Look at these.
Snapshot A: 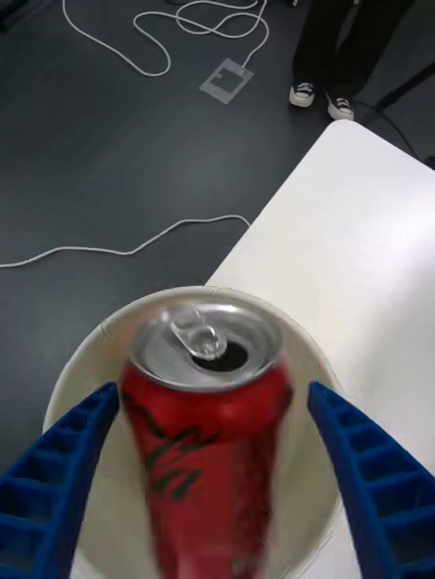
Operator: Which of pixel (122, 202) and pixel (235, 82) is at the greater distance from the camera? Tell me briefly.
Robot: Pixel (235, 82) lies farther out.
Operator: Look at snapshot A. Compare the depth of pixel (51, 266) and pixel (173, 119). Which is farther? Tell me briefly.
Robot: Pixel (173, 119) is further.
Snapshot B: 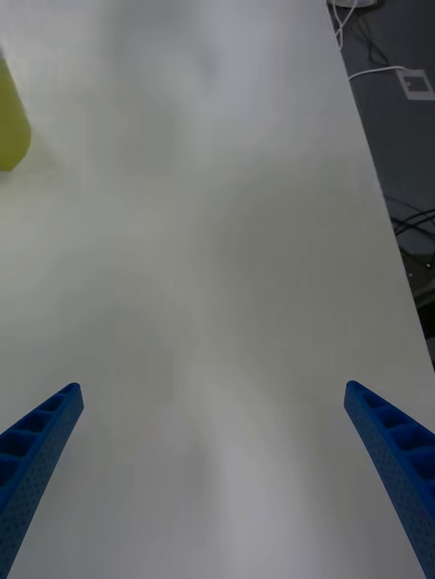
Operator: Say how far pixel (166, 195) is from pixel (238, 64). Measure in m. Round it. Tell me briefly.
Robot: Looks like 0.3 m.
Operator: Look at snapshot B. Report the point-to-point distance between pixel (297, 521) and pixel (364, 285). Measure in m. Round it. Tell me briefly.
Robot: About 0.2 m apart.
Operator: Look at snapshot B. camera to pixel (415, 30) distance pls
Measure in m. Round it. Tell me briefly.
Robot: The camera is 2.0 m from pixel (415, 30).
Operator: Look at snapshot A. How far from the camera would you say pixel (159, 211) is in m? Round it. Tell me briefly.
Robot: Looks like 1.4 m.
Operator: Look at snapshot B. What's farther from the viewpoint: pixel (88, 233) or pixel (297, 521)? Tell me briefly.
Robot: That would be pixel (88, 233).
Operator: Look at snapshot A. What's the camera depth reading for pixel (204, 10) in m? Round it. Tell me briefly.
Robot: That's 1.8 m.
